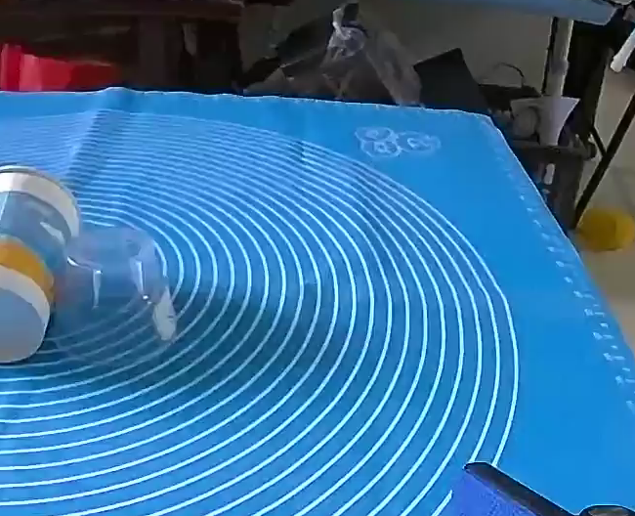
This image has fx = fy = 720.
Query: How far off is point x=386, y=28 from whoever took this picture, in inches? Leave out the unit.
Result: 41.9
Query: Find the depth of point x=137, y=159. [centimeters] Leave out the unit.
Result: 49.8
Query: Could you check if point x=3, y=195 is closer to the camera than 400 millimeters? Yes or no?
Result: Yes
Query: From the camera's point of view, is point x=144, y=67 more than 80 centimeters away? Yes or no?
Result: Yes
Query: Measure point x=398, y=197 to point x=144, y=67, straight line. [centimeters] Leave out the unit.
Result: 76.9
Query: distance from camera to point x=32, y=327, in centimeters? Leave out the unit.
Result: 28.8
